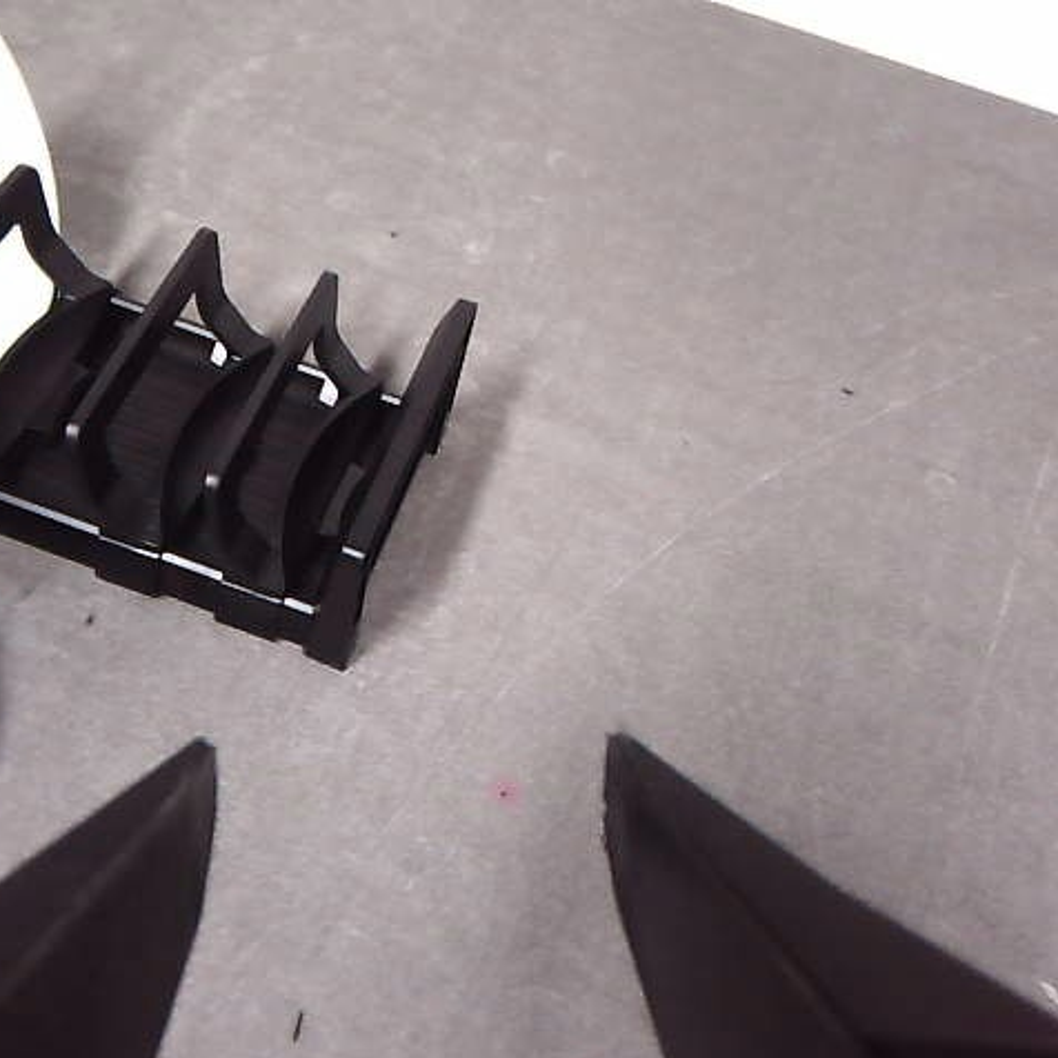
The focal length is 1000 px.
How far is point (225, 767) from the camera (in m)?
0.338
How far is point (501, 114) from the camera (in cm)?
54.8
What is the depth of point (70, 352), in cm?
39.5
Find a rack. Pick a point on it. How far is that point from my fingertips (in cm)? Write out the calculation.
Where the fingertips would meet: pixel (416, 770), depth ≈ 12.3 cm
Rack: pixel (225, 472), depth ≈ 31.0 cm
Ahead = object depth − fingertip depth = 31.0 − 12.3 = 18.7 cm
Right of the fingertips ≈ -5.8 cm
Down from the fingertips ≈ -4.8 cm
Total distance = √(ahead² + right² + down²) = √(18.7² + (-5.8)² + (-4.8)²) = 20.2 cm
